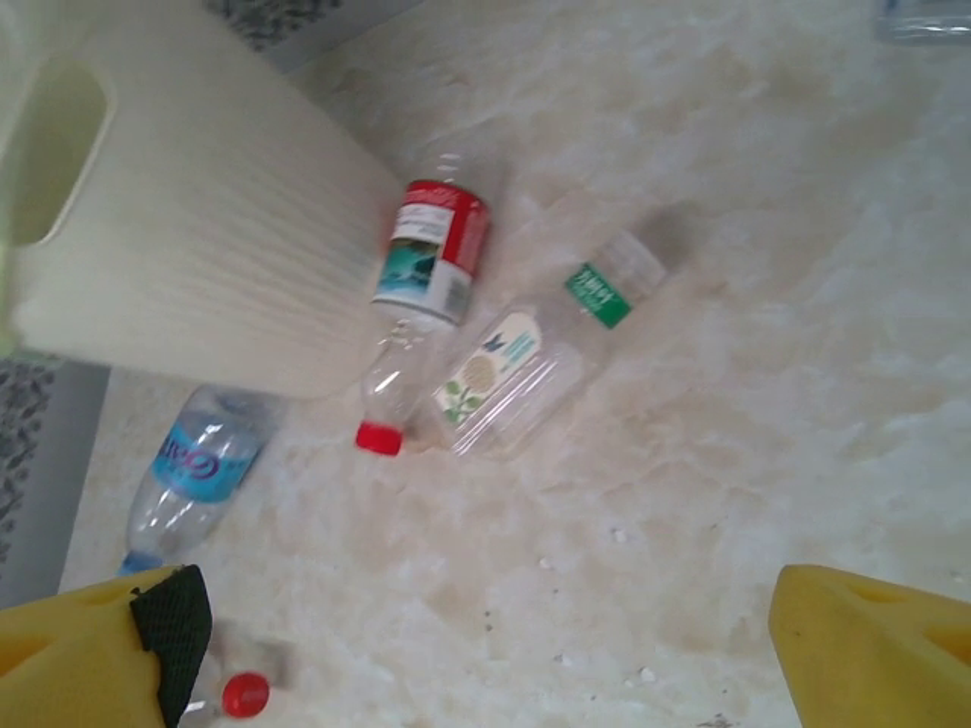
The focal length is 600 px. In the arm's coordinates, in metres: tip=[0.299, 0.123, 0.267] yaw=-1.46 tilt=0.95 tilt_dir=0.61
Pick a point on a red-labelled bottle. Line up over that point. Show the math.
Red-labelled bottle: at (424, 264)
Going straight down, the gripper lands at: (770, 584)
Offset right in the picture ≈ -0.175 m
Offset up in the picture ≈ 0.204 m
Picture right, in the arm's axes = (cos(yaw), sin(yaw)) = (cos(-1.46), sin(-1.46)) = (0.111, -0.994)
Picture up, in the arm's axes = (-sin(yaw), cos(yaw)) = (0.994, 0.111)
Move = offset right · picture right + offset up · picture up = -0.175 · (0.111, -0.994) + 0.204 · (0.994, 0.111) = (0.183, 0.197) m
New position = tip + move = (0.299, 0.123) + (0.183, 0.197) = (0.482, 0.320) m
Distance to move = √(0.183² + 0.197²) = 0.269 m
Lined up before the move (within 0.02 m)? 0.269 ≥ 0.02, so no
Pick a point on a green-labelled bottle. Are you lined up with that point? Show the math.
Green-labelled bottle: at (524, 364)
Going straight down, the gripper lands at: (770, 584)
Offset right in the picture ≈ -0.102 m
Offset up in the picture ≈ 0.118 m
Picture right, in the arm's axes = (cos(yaw), sin(yaw)) = (cos(-1.46), sin(-1.46)) = (0.111, -0.994)
Picture up, in the arm's axes = (-sin(yaw), cos(yaw)) = (0.994, 0.111)
Move = offset right · picture right + offset up · picture up = -0.102 · (0.111, -0.994) + 0.118 · (0.994, 0.111) = (0.106, 0.114) m
New position = tip + move = (0.299, 0.123) + (0.106, 0.114) = (0.405, 0.237) m
Distance to move = √(0.106² + 0.114²) = 0.156 m
Lined up (within 0.02 m)? 0.156 ≥ 0.02, so no
